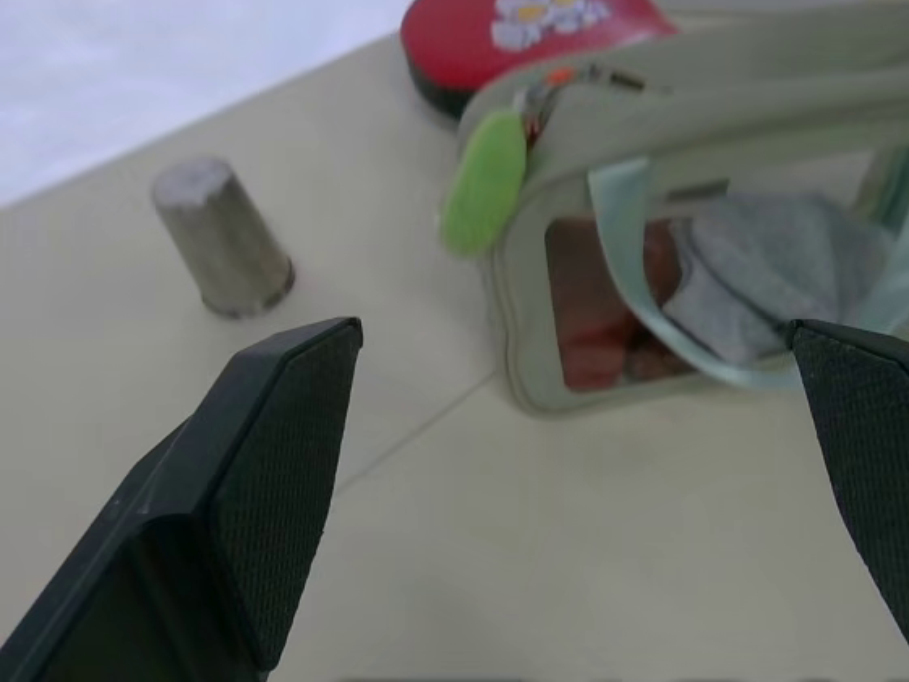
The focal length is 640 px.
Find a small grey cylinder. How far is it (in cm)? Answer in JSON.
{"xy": [222, 234], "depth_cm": 36.7}
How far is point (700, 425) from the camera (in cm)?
32.0
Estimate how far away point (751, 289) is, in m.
0.315
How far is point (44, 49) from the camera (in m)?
0.598
